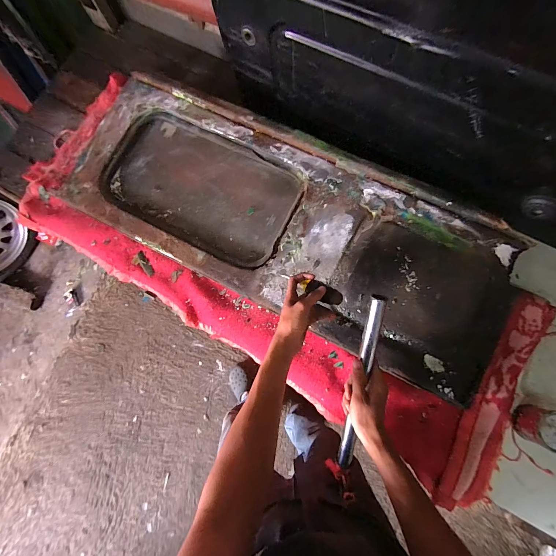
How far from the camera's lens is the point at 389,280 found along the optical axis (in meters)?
0.61

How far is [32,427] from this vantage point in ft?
4.21

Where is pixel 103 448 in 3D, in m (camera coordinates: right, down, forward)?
(-0.746, 0.729, 1.251)

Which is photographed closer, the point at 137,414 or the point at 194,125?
the point at 194,125

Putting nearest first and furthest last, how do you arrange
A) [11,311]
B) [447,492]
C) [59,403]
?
[447,492], [59,403], [11,311]

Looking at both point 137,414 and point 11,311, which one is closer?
point 137,414

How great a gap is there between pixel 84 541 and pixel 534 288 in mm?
1808

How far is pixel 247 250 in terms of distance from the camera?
2.146ft

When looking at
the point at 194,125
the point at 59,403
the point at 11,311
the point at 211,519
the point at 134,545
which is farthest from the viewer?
the point at 11,311

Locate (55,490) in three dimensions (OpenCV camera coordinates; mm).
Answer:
(-936, 896, 1228)

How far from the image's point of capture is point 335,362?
637 mm

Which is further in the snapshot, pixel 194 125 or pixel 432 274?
pixel 194 125

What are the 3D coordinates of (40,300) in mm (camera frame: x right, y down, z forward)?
(-1230, 115, 1513)

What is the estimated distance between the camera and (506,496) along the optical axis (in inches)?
22.61

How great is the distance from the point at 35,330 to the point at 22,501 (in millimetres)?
731

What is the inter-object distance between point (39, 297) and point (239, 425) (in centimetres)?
163.7

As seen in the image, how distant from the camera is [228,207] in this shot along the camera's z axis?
26.85 inches

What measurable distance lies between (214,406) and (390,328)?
37.75 inches

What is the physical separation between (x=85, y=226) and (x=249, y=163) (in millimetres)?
436

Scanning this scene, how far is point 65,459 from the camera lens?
1250 mm

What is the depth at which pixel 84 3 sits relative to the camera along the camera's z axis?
794 millimetres

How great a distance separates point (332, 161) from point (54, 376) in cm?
149.2

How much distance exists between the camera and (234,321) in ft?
2.21
